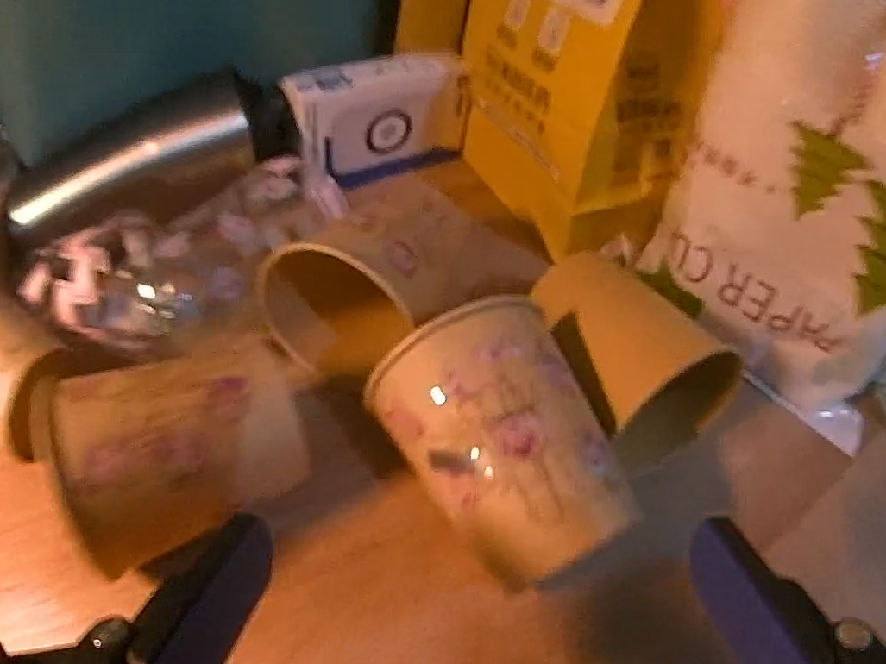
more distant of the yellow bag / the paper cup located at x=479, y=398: The yellow bag.
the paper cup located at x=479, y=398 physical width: 5.7cm.
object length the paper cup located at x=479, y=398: 8.4cm.
